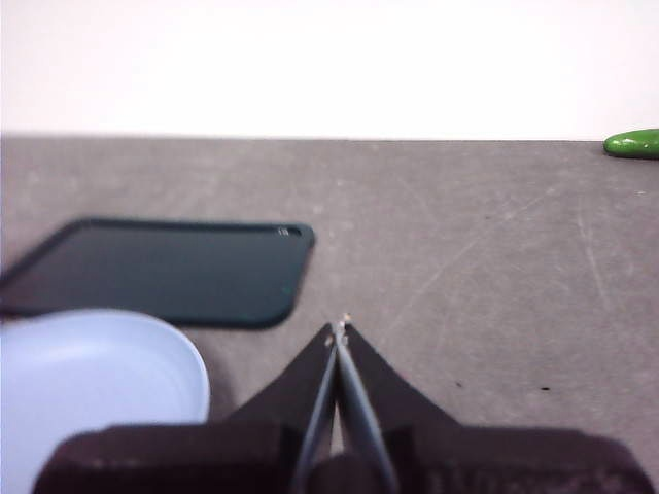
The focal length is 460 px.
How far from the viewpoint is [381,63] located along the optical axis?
0.720m

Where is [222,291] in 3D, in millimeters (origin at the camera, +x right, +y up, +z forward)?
(-95, -38, 385)

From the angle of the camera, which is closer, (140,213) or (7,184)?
(140,213)

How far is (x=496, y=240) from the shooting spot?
1.535 feet

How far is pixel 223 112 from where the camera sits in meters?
0.775

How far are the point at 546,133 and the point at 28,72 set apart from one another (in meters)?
0.853

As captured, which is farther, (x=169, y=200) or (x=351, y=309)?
(x=169, y=200)

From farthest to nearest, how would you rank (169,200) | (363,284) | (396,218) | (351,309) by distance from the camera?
(169,200) > (396,218) > (363,284) > (351,309)

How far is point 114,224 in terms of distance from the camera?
1.627 feet

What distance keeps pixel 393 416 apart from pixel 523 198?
52.8 cm

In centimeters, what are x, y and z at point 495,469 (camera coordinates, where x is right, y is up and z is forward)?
(1.8, -2.5, 5.3)

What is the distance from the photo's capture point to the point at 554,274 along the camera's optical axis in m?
0.412

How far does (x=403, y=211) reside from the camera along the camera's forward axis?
1.742ft

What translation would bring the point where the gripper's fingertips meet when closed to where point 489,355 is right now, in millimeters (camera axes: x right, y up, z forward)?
(105, -47, 201)

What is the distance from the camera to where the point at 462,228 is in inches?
19.28

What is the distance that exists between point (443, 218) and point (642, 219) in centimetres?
21.0

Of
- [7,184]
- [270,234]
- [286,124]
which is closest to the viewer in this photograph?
[270,234]

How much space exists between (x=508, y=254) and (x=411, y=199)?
0.153m

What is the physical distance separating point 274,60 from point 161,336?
54.5cm

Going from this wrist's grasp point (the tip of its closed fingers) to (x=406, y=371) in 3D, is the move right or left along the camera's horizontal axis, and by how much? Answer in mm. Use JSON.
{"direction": "right", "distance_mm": 45}

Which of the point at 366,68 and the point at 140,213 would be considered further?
the point at 366,68

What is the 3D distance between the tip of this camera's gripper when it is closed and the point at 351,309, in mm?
250

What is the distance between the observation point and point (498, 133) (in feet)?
2.482

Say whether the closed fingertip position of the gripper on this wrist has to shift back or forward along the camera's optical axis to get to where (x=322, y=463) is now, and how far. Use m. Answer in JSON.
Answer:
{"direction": "back", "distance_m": 0.045}

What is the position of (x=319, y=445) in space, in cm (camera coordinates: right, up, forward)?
(-0.4, -4.1, 9.5)

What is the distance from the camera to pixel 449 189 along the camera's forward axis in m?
0.583

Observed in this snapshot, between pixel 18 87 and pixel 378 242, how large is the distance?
708 mm
